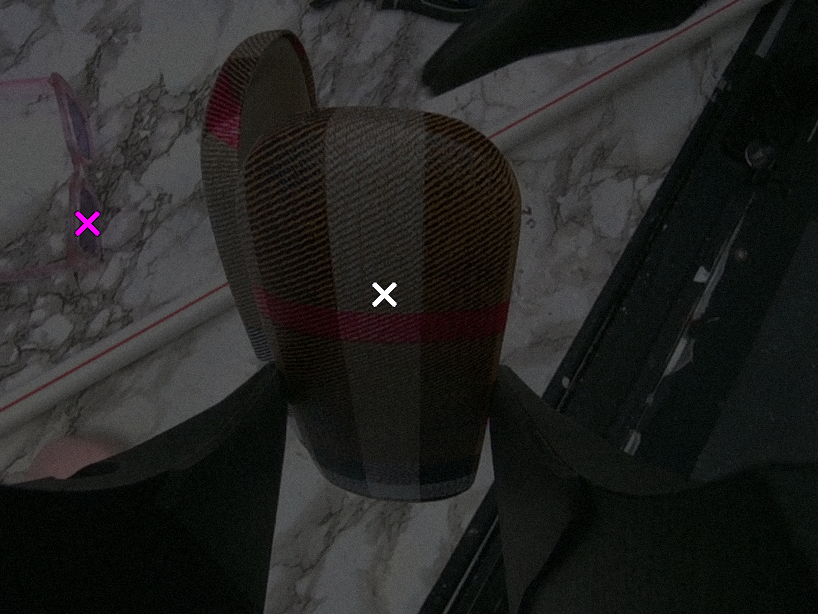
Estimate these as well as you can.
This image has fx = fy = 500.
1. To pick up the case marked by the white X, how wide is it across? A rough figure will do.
3 inches.
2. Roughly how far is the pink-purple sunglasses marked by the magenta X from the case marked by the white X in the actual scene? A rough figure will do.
16 inches.
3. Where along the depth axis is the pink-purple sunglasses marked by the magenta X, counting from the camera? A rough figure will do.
16 inches.
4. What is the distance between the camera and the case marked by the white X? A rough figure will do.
4 inches.
